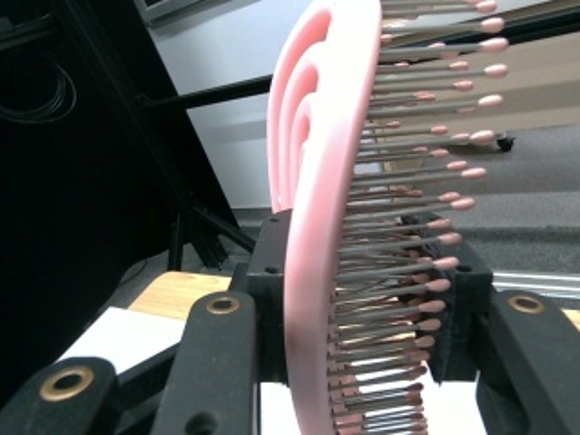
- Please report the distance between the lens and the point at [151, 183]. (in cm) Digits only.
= 159.0
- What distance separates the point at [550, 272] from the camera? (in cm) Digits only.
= 110.7
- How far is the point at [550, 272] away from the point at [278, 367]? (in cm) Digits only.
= 129.2
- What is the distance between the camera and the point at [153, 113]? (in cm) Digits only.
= 137.0
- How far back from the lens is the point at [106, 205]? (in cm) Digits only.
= 147.3
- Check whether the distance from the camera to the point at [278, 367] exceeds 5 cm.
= Yes
